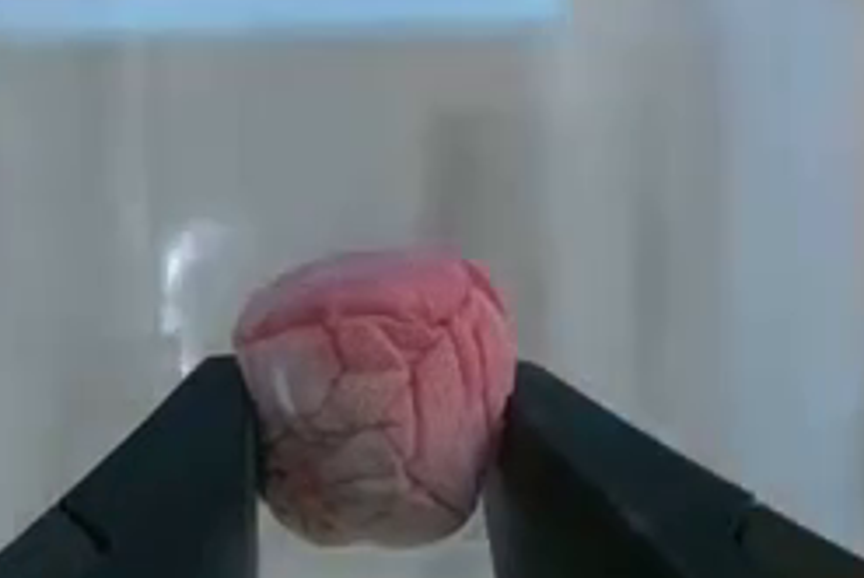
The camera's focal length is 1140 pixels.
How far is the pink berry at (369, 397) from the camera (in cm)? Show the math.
Physical span ≈ 2.1 cm
Edge pixels: (253, 397), (508, 397)
Apparent span = 508 − 253 = 255 px
Distance = focal length × physical span / apparent span = 1140 × 2.1 / 255 = 9.4 cm
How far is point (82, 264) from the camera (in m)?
0.23
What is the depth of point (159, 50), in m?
0.23
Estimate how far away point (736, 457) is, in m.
0.22
